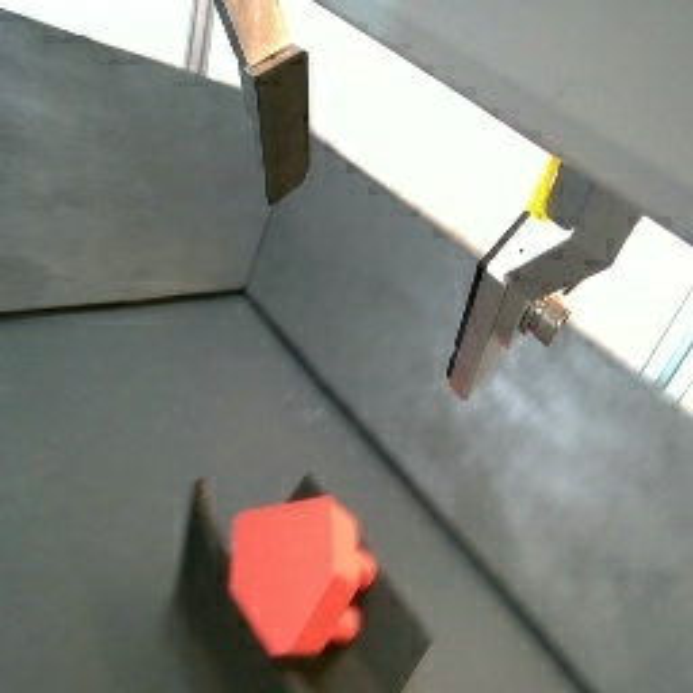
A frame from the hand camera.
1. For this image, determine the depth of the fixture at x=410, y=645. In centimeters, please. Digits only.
26.1
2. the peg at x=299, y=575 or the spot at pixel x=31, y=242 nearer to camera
peg at x=299, y=575
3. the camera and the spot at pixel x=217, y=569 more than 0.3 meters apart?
No.
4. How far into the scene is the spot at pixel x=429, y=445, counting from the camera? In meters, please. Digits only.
0.411
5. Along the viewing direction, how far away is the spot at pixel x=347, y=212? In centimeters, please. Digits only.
54.6
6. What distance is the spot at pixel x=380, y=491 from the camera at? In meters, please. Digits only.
0.392
